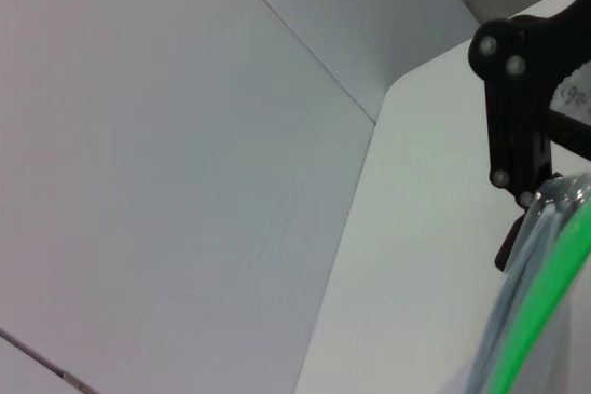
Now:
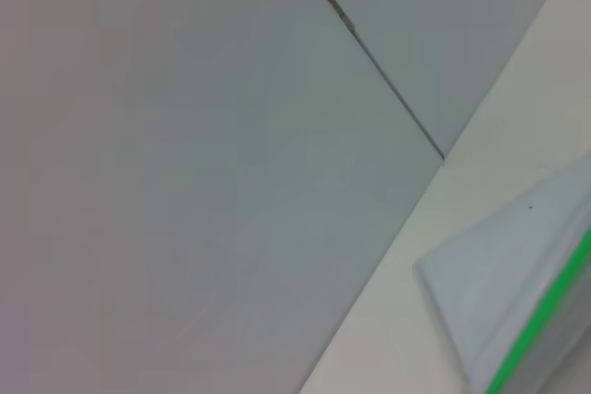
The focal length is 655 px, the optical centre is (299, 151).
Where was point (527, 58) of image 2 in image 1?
[317, 364]
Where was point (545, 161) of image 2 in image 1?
out of view
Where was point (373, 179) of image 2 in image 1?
out of view
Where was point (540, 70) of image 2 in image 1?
[329, 380]
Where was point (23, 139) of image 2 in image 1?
out of view
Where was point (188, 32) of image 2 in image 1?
out of view
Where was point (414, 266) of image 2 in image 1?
out of view
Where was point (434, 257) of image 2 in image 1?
out of view
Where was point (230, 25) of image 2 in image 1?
out of view
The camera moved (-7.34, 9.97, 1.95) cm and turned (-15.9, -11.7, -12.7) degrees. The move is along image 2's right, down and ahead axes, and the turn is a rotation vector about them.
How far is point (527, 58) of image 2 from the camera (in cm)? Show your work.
Same point in image 1: (317, 364)
Lens distortion: small
Corrected for the turn = (317, 364) rotated by (15.9, 11.7, 12.7) degrees = (422, 192)
Disparity in y = 192 - 58 = 134 px
Pixels from centre = 192 - 151 = 41 px
Depth = (focal length * move down - pixels from centre * move ahead) / disparity = (655 * 9.97 - 41 * 1.95) / 134 = (6530.35 - 79.95) / 134 = 6450.4 / 134 = 48.1 cm
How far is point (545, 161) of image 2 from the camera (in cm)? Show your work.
Same point in image 1: out of view, so can't triangulate
Depth by eye: about 42.1 cm
